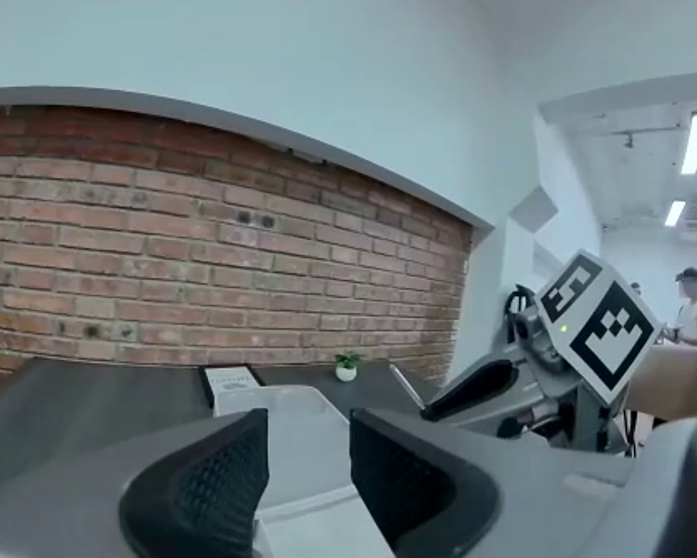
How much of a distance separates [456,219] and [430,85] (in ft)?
1.97

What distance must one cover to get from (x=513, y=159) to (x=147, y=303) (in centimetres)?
156.7

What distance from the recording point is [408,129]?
2.574 ft

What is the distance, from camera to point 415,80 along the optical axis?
79.6cm

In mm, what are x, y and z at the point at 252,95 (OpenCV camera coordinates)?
(-216, -447, 505)

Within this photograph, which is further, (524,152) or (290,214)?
(524,152)

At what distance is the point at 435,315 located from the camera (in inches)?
45.44

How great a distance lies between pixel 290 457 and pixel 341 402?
336mm

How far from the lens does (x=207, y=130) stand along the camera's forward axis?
1.851 feet

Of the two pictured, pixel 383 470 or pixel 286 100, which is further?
pixel 286 100

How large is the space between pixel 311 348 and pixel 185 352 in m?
0.39

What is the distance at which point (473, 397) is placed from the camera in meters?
0.22

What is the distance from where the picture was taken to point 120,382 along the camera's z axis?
1.330 ft

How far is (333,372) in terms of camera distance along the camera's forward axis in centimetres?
76.3

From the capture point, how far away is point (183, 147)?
1.759 feet

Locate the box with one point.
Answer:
(315, 530)

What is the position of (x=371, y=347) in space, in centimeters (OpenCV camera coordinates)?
(9.3, 25.9, 94.7)

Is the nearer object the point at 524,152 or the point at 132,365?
the point at 132,365
